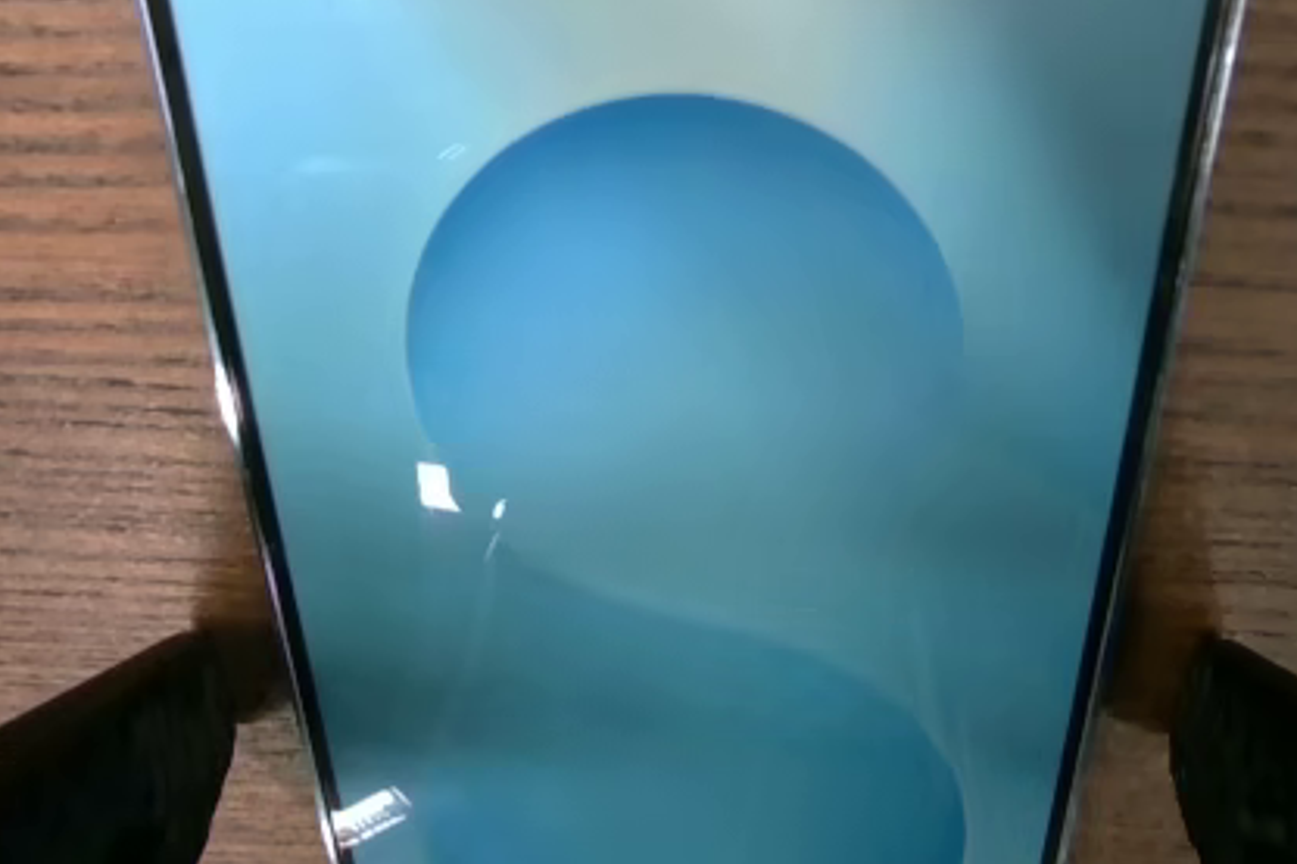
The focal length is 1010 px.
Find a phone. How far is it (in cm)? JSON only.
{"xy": [690, 70], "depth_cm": 7.0}
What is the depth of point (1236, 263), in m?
0.080
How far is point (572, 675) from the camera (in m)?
0.091
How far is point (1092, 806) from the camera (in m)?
0.104
